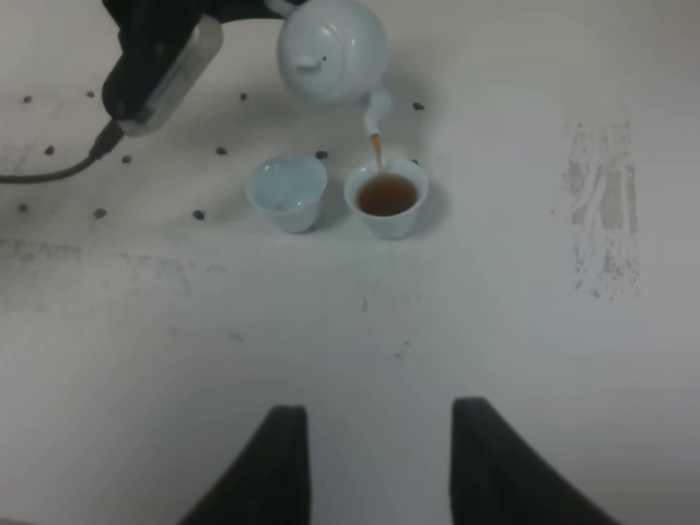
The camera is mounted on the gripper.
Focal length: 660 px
Tell me the along-axis distance from the gripper's tips to the spout at [377, 112].

Around 375mm.

Must the end effector translate rightward to align with the spout at [377, 112]?

Yes.

